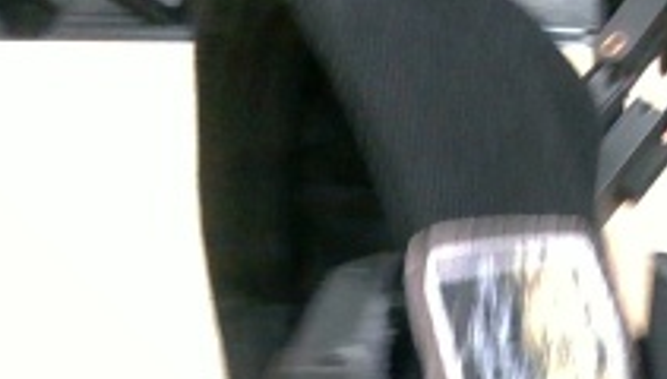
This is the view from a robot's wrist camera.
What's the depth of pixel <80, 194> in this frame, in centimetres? 39.9 cm
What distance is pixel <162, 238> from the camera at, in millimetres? 368 mm
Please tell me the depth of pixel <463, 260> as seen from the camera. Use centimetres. 8.4 cm
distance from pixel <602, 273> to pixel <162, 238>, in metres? 0.304 m
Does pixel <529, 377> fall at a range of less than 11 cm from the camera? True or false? True
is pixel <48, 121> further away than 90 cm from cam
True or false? False
